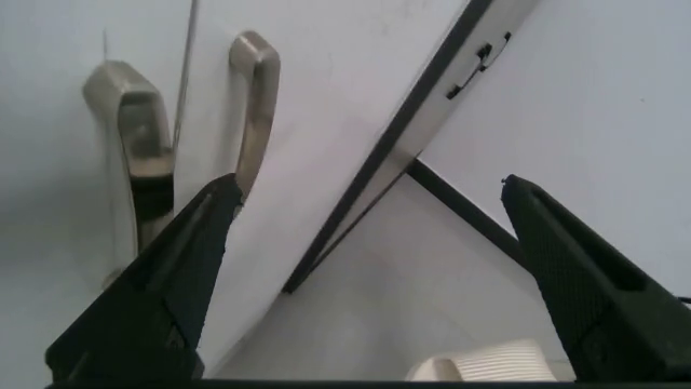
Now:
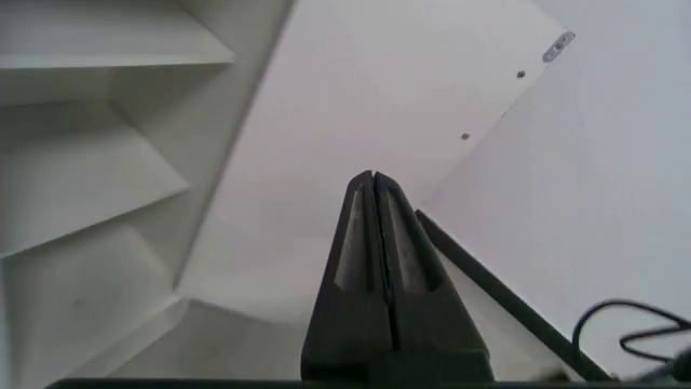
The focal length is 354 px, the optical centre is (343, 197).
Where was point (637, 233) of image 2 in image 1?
out of view
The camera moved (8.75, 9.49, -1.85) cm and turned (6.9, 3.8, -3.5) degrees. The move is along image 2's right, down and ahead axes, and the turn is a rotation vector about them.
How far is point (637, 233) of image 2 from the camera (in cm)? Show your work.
In image 1: out of view, so can't triangulate
Estimated depth ≈ 61.5 cm
